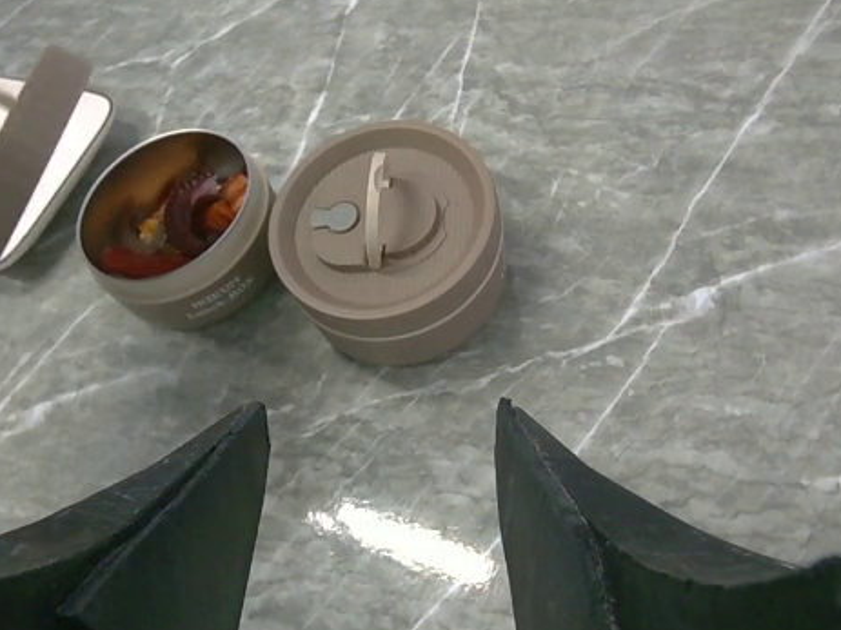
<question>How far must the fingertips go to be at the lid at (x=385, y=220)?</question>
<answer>Roughly 214 mm.</answer>
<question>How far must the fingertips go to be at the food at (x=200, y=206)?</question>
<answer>Roughly 305 mm.</answer>
